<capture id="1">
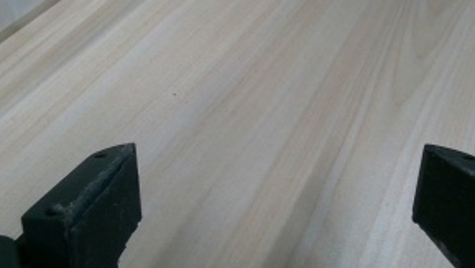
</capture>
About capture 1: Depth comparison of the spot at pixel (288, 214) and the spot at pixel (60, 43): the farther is the spot at pixel (60, 43).
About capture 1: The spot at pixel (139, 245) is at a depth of 12 centimeters.
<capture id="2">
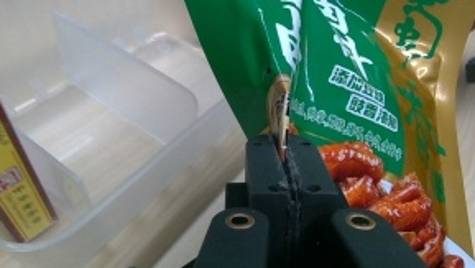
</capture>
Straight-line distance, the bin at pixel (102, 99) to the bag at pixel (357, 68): 20 centimeters.
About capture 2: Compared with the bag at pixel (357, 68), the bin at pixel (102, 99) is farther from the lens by 13 centimeters.
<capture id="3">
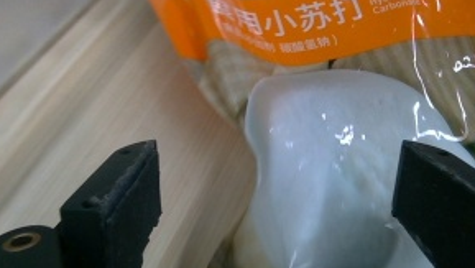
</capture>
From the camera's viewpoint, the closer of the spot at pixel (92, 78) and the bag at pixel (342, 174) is the bag at pixel (342, 174).
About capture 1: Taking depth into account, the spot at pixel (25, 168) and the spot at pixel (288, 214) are 10 centimeters apart.
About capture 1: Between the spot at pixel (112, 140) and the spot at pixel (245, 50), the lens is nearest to the spot at pixel (112, 140).
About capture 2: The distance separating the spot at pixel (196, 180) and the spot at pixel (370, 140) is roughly 13 centimeters.
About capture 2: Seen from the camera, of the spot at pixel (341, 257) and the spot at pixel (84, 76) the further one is the spot at pixel (84, 76).
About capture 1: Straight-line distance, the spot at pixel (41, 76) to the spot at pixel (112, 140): 4 centimeters.
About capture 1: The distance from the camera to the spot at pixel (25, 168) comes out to 13 centimeters.
